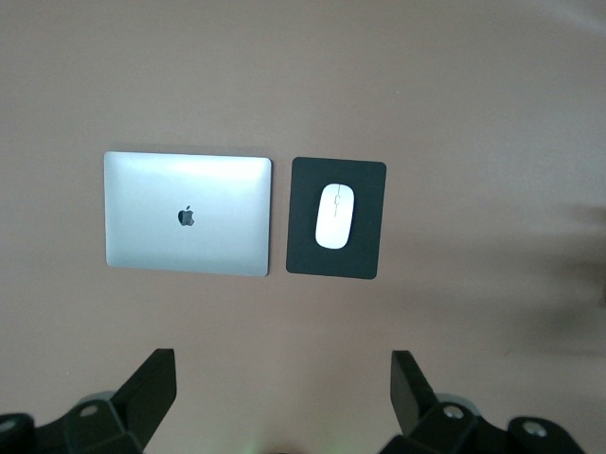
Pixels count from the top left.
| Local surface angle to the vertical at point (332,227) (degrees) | 87 |
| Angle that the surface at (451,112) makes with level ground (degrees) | 0 |
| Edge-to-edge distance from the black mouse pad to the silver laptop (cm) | 3.3 |
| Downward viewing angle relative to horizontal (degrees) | 82 |
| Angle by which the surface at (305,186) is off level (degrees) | 0 |
